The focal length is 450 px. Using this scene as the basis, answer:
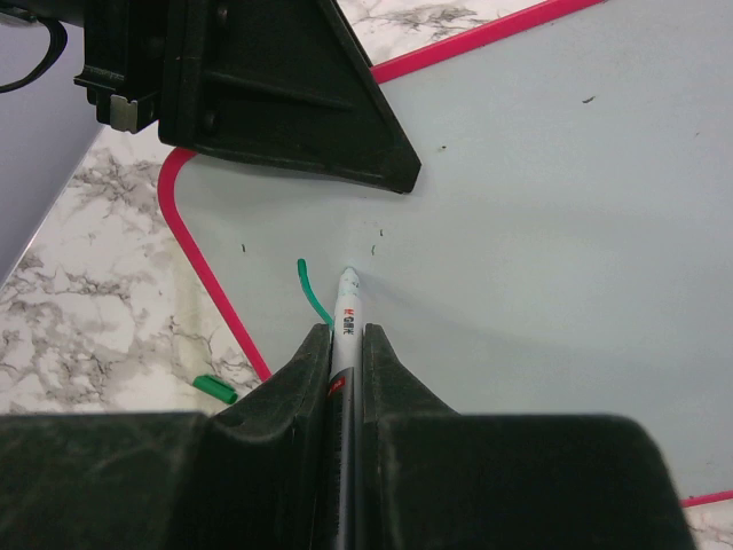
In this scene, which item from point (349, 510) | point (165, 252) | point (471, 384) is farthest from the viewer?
point (165, 252)

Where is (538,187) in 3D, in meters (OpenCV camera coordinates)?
(0.066, -0.035, 0.174)

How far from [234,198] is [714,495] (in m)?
0.323

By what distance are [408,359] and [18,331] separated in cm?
48.1

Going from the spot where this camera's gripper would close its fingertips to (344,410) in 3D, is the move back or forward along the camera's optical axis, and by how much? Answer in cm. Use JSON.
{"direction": "back", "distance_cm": 4.5}

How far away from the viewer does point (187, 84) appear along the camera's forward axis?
0.128 m

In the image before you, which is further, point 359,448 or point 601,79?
point 601,79

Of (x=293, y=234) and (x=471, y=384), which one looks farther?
(x=471, y=384)

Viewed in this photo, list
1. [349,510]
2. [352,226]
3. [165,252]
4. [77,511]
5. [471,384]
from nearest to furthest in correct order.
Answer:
[77,511] < [349,510] < [352,226] < [471,384] < [165,252]

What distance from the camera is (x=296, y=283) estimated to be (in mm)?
189

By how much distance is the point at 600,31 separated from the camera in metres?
0.148

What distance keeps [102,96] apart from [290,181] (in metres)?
0.067

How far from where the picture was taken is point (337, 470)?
8.9 centimetres

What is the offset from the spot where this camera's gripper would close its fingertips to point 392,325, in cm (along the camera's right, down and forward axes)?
(1.6, 0.2, 5.4)

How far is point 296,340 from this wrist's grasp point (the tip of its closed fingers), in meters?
0.062

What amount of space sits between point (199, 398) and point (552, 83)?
14.30 inches

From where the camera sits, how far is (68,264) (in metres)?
0.502

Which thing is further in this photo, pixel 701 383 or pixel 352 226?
pixel 701 383

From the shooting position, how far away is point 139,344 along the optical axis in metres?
0.432

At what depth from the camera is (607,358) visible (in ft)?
0.722

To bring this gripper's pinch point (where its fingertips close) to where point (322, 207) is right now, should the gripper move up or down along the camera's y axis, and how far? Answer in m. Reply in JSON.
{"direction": "up", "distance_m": 0.047}

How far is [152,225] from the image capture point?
1.609 feet

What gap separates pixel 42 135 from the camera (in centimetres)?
56.9

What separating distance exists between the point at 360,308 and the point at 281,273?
50mm

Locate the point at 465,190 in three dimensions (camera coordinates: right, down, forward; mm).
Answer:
(37, -33, 174)

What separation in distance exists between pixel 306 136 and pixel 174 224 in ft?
0.210

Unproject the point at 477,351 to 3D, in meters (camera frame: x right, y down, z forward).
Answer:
(0.051, 0.035, 0.213)
